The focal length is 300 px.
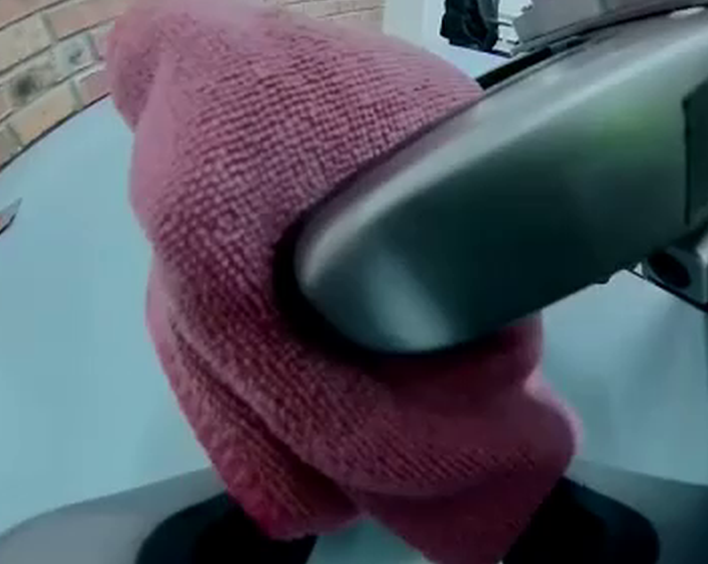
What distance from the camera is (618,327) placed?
0.129 meters

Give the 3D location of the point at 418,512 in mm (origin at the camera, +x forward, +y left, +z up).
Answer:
(62, -14, -57)

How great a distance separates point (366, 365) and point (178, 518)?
0.043 m

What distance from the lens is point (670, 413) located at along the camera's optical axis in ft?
0.323

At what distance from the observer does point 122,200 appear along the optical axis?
206mm

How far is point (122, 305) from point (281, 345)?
0.492 ft

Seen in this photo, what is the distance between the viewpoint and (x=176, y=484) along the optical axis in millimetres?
49

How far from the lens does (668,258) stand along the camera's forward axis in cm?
8.5

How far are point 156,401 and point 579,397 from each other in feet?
0.635

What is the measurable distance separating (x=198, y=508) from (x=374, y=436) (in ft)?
0.114

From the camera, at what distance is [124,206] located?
201 millimetres

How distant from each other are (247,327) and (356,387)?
0.076 ft

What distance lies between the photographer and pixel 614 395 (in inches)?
4.28

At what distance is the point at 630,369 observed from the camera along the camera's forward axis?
11.5 cm

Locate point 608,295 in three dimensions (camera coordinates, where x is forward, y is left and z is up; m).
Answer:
(0.142, -0.149, -0.006)

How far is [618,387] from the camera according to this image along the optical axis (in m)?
0.111

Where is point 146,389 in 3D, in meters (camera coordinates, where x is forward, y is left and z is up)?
(0.124, 0.097, -0.048)

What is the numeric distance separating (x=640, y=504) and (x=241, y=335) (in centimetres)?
7.4
